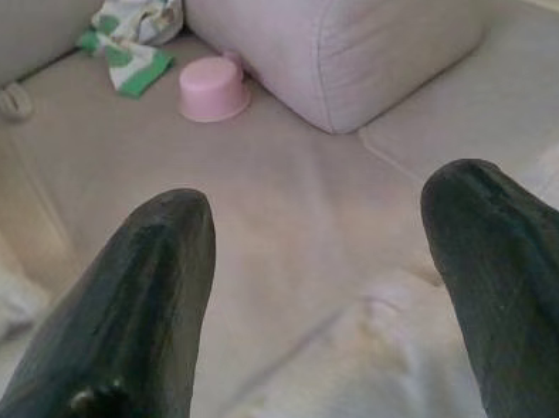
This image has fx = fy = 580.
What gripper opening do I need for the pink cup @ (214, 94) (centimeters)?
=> Roughly 6.7 centimeters.
